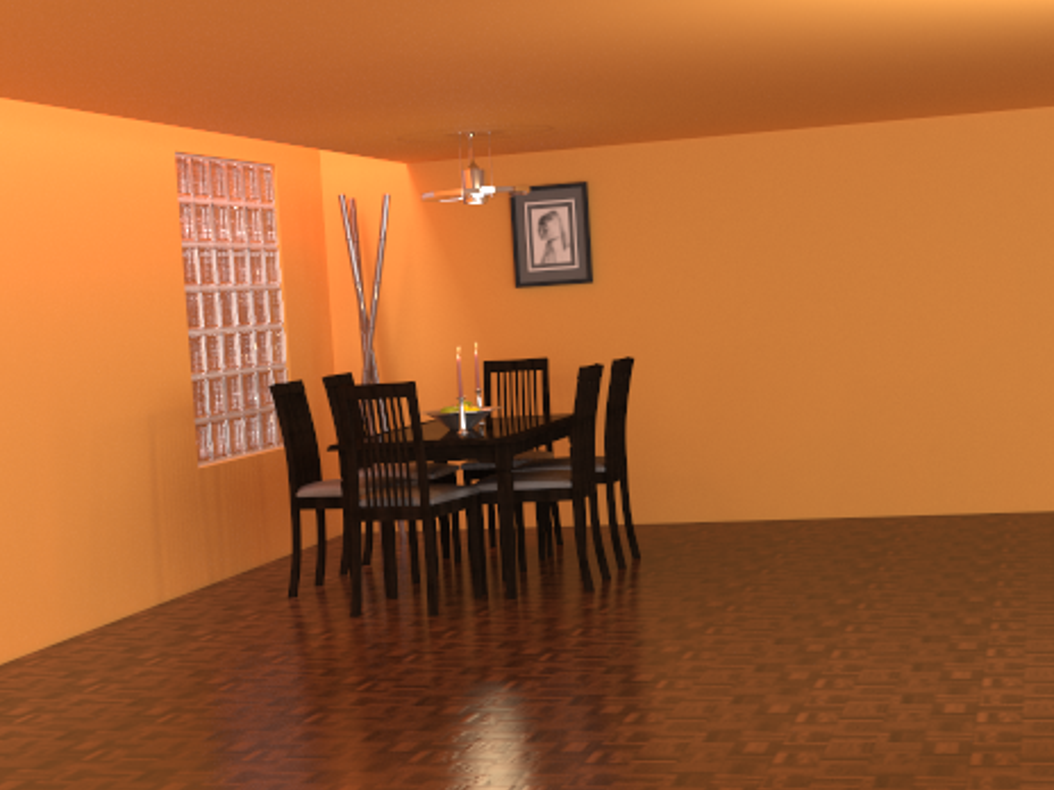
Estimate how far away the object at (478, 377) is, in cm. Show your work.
Edges: (476, 341), (486, 412)
Actual size ~ 28.4 cm
Apparent size = sqrt((486 - 476)**2 + (412 - 341)**2) = 72 px
Focal length ~ 2010 px
Depth = focal length * actual size / apparent size = 2010 * 28.4 / 72 = 792.8 cm
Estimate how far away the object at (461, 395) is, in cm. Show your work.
Edges: (459, 346), (463, 433)
Actual size ~ 31.9 cm
Apparent size = sqrt((463 - 459)**2 + (433 - 346)**2) = 87 px
Depth = focal length * actual size / apparent size = 2010 * 31.9 / 87 = 737.0 cm
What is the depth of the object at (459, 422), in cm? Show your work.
Edges: (423, 414), (496, 418)
Actual size ~ 27.6 cm
Apparent size = sqrt((496 - 423)**2 + (418 - 414)**2) = 73 px
Depth = focal length * actual size / apparent size = 2010 * 27.6 / 73 = 759.9 cm
